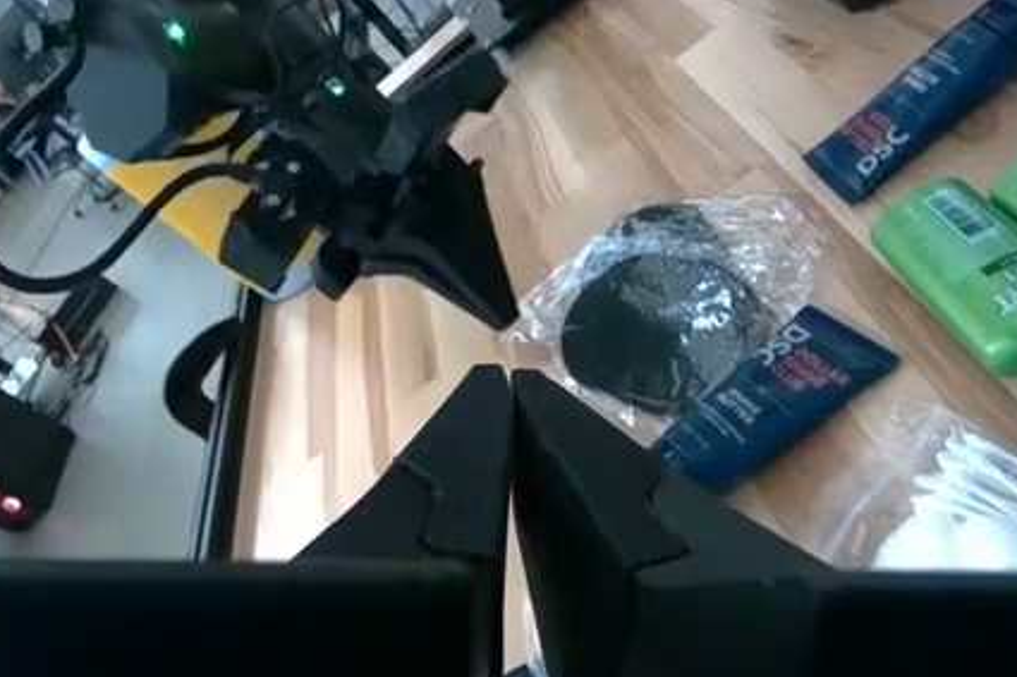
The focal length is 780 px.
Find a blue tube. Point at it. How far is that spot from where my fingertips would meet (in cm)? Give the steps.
Where the fingertips would meet: pixel (508, 418), depth ≈ 11.0 cm
Blue tube: pixel (991, 46), depth ≈ 31.5 cm
Forward = object depth - fingertip depth = 31.5 - 11.0 = 20.5 cm
Right of the fingertips ≈ 21.8 cm
Down from the fingertips ≈ -11.6 cm
Total distance = √(forward² + right² + down²) = √(20.5² + 21.8² + (-11.6)²) = 32.1 cm
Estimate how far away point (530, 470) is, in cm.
8.7
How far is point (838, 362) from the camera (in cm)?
29.2
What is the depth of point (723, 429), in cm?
29.3
